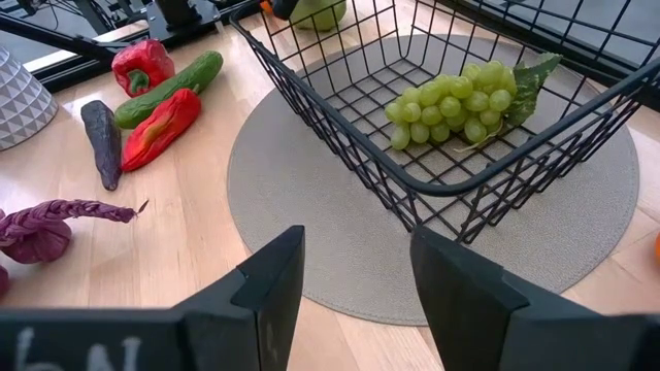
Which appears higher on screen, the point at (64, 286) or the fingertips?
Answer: the fingertips
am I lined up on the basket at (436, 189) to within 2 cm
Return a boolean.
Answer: false
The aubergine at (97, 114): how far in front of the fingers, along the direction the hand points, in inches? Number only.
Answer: 12.7
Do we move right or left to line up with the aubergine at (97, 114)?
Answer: left
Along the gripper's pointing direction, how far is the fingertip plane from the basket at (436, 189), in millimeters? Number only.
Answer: 25
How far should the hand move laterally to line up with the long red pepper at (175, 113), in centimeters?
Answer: 19.7 to the left
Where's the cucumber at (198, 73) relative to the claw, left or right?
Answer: left
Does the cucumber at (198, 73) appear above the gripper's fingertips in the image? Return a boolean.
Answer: true
